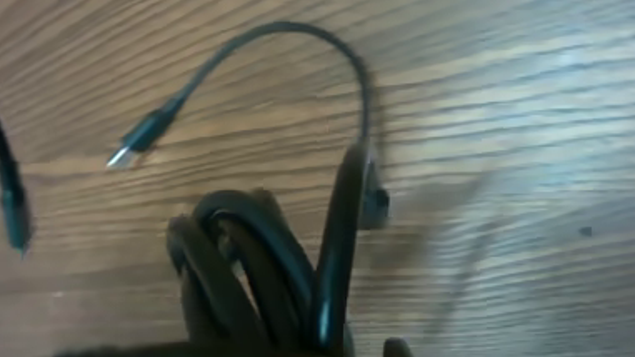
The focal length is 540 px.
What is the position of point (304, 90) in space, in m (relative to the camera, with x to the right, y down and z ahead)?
(-0.006, -0.044, 0.273)

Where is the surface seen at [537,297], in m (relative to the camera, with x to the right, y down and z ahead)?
(0.094, 0.051, 0.223)

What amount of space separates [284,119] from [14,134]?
0.20 m

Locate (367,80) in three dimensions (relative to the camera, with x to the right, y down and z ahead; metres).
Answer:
(0.024, -0.047, 0.258)

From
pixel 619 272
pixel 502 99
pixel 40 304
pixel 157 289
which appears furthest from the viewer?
pixel 40 304

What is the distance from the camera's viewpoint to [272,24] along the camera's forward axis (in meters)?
0.28

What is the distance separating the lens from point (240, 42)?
29.1 cm

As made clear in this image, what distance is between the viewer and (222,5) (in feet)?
0.97

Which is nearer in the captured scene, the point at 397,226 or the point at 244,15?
the point at 397,226

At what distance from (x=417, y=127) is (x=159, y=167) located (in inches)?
6.02

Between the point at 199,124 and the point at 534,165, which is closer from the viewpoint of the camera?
the point at 534,165

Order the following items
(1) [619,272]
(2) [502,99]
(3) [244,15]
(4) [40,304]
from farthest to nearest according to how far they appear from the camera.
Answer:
(4) [40,304] → (3) [244,15] → (2) [502,99] → (1) [619,272]

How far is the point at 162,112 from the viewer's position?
0.32 metres

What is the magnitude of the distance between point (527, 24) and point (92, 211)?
0.876 ft

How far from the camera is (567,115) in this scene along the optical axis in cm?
21.7

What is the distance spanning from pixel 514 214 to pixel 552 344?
57 millimetres

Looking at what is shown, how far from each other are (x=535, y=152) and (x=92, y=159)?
25.6 centimetres

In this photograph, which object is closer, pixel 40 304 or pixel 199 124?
pixel 199 124

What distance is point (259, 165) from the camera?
0.936ft

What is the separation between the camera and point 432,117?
243 mm

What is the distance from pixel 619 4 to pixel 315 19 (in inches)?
5.45

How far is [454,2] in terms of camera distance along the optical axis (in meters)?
0.24

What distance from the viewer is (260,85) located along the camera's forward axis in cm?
28.5
